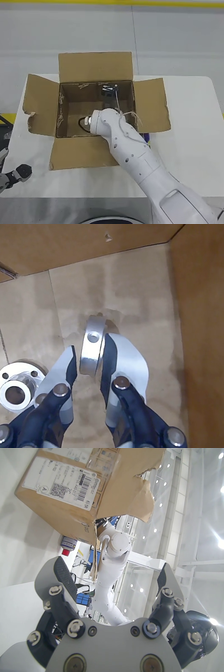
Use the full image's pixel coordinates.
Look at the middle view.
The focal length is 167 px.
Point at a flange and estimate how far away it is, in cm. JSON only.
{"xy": [17, 391], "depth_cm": 16.2}
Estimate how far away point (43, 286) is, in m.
0.161
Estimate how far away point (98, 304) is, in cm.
16.3
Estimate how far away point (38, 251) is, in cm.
11.6
